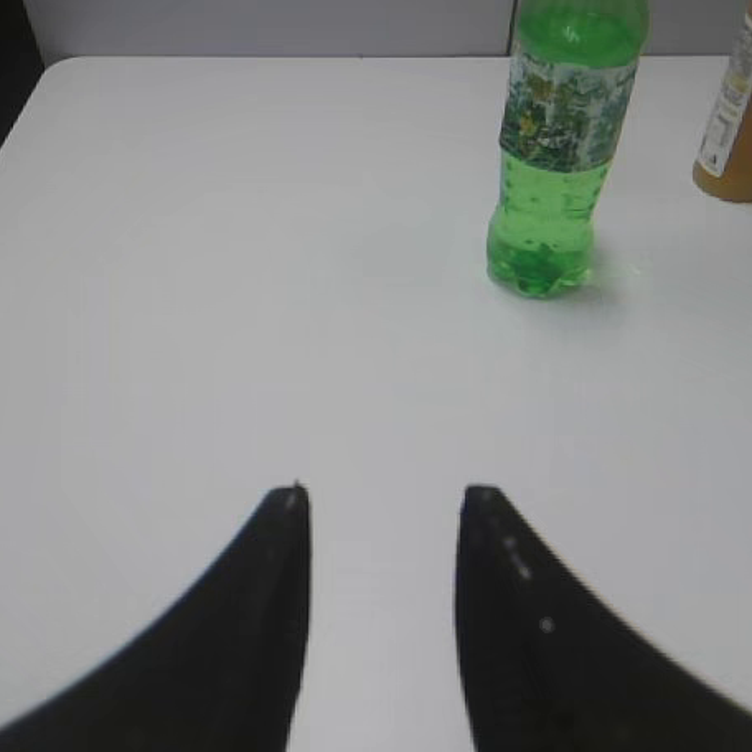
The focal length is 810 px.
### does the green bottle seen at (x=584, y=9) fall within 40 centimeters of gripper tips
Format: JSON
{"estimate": true}

